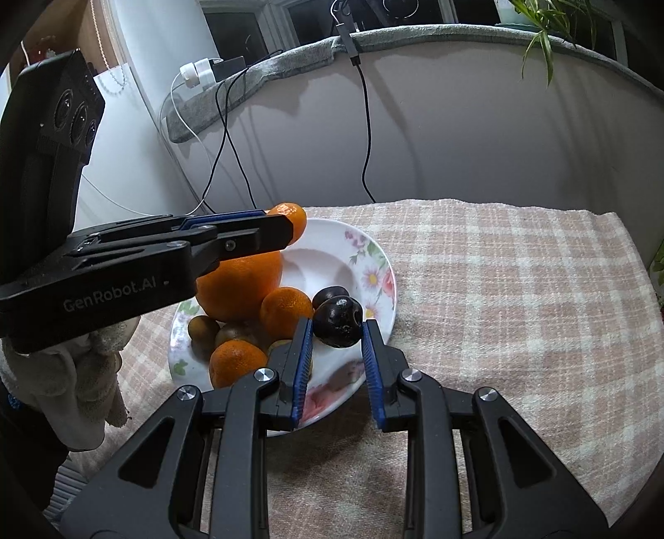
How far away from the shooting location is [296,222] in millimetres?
145

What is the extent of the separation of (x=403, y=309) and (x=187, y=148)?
57.8 centimetres

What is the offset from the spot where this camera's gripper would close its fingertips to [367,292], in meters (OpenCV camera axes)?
(0.021, -0.017, 0.037)

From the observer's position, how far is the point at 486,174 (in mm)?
336

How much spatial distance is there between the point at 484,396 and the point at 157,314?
31.7 cm

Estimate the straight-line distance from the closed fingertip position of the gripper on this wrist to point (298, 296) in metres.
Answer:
0.043

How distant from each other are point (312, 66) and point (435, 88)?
178mm

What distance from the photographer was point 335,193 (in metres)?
0.466

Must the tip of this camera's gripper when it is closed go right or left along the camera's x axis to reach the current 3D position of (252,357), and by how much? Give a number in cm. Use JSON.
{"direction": "left", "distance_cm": 4.5}

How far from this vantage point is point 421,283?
18.6 cm

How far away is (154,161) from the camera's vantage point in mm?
463

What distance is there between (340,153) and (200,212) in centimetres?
43.8

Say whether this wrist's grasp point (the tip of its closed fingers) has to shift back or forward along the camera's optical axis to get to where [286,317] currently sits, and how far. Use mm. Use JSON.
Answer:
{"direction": "forward", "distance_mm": 24}

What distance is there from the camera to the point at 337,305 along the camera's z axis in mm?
117

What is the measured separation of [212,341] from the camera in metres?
0.165

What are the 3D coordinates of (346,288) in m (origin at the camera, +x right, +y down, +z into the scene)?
(0.009, 0.019, 0.184)

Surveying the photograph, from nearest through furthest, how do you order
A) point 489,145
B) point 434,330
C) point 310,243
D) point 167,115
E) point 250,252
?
point 250,252
point 434,330
point 310,243
point 489,145
point 167,115

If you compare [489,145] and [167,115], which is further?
[167,115]

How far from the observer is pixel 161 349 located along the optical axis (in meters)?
0.207

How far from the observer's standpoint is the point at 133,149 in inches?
15.88

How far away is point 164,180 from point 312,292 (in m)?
0.545

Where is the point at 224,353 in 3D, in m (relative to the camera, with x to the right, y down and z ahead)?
(-0.060, 0.050, 0.126)

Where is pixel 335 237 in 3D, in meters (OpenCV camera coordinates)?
(0.001, -0.020, 0.207)

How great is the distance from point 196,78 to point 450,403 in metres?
0.576

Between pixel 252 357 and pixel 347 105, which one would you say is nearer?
pixel 252 357

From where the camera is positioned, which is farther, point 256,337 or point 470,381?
point 256,337

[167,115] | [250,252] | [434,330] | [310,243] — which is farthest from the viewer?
[167,115]
